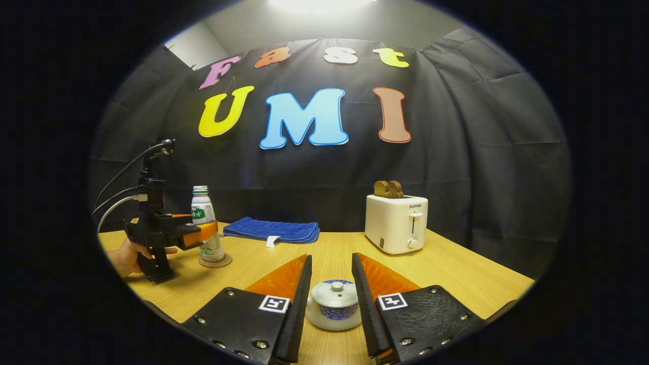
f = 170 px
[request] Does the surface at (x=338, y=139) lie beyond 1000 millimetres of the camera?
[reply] no
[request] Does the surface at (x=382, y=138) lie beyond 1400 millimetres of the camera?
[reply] no
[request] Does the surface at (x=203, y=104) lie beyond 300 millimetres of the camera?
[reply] yes
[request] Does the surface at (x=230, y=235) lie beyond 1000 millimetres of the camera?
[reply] no
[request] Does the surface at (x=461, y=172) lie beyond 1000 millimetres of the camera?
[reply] no
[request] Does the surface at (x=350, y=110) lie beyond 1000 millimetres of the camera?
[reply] no
